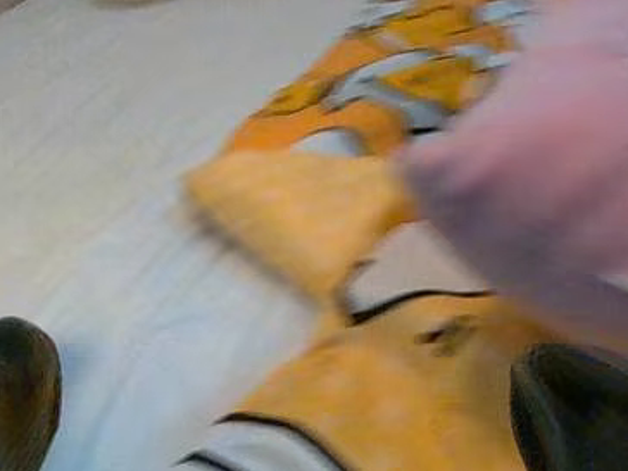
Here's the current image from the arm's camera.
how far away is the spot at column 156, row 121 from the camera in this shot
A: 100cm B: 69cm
B: 69cm
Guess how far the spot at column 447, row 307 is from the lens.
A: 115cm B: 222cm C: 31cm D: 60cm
C: 31cm
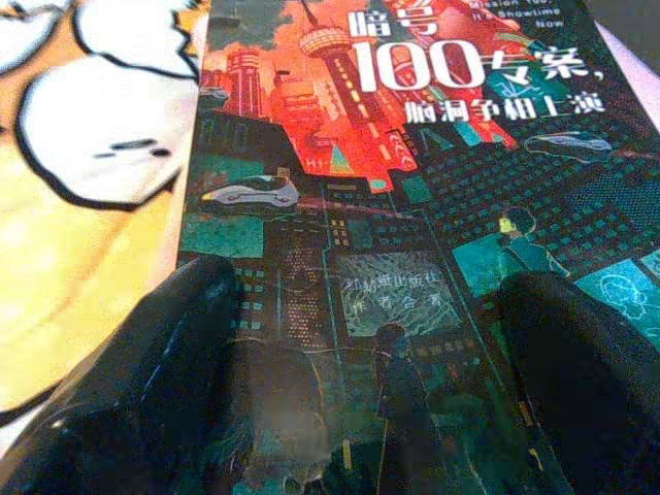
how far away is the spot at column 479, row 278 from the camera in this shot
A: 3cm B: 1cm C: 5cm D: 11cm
D: 11cm
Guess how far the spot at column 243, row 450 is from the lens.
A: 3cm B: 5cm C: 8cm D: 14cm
C: 8cm
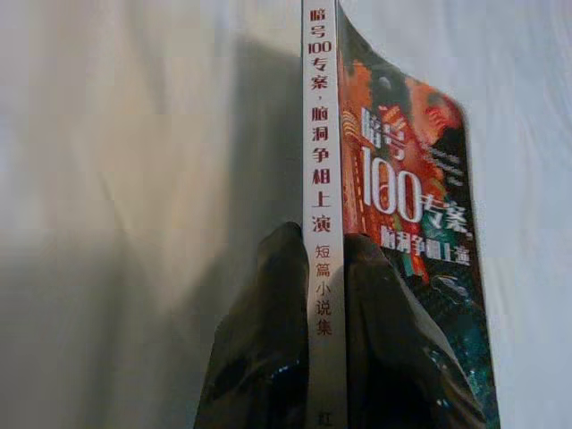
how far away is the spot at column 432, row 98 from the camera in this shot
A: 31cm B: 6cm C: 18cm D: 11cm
C: 18cm
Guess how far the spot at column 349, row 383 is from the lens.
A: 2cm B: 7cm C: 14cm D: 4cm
B: 7cm
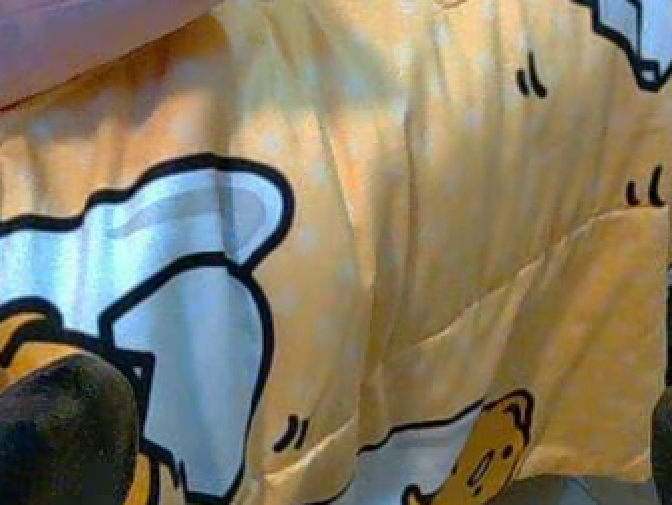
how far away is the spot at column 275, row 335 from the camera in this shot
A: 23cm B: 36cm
B: 36cm
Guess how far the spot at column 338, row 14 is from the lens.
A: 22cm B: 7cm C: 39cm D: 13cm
C: 39cm
